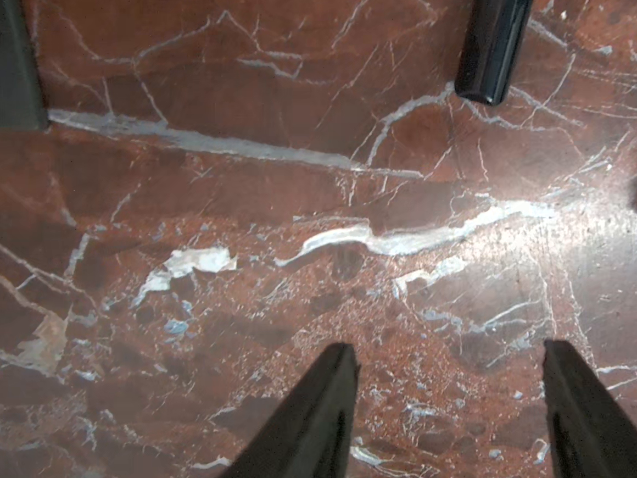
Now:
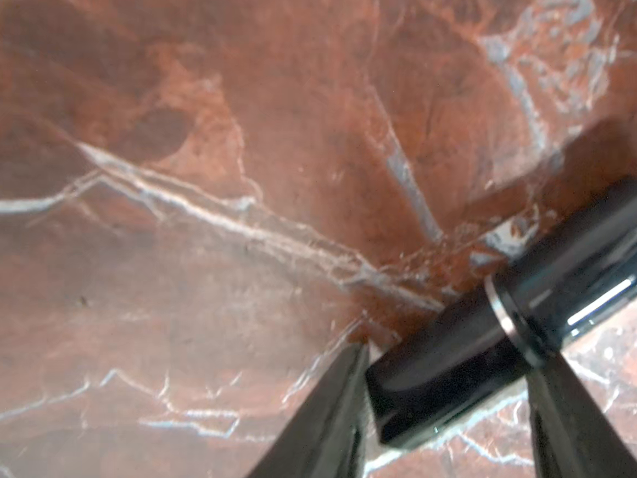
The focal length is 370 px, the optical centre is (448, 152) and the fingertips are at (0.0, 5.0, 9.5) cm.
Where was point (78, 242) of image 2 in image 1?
out of view
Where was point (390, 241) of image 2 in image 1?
out of view
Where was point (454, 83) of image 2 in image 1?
out of view
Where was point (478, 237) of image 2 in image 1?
out of view
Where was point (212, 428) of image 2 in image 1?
[284, 70]
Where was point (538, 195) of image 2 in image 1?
out of view
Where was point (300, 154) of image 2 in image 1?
out of view
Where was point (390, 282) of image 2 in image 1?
out of view
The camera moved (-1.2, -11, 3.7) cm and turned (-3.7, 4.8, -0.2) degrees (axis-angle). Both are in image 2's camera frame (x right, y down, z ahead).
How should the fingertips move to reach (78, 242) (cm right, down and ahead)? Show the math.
Same point in image 1: out of view, so can't triangulate
Depth by eye ≈ 8.1 cm
Right of the camera = (x - centre x) × depth / focal length = (78 - 448) × 8.1 / 370 = -8.1 cm
Down from the camera = (y - centre y) × depth / focal length = (242 - 152) × 8.1 / 370 = 2.0 cm
From the fingertips = (right, down, depth) - fingertips = (-8.1, 2.0, 8.1) - (0.0, 5.0, 9.5) = (-8.1, -3.0, -1.4) cm
Between the fingers? no
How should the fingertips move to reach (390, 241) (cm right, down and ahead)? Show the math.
Same point in image 1: out of view, so can't triangulate
Depth by eye ≈ 8.7 cm
Right of the camera = (x - centre x) × depth / focal length = (390 - 448) × 8.7 / 370 = -1.4 cm
Down from the camera = (y - centre y) × depth / focal length = (241 - 152) × 8.7 / 370 = 2.1 cm
From the fingertips = (right, down, depth) - fingertips = (-1.4, 2.1, 8.7) - (0.0, 5.0, 9.5) = (-1.4, -2.9, -0.8) cm
Between the fingers? no
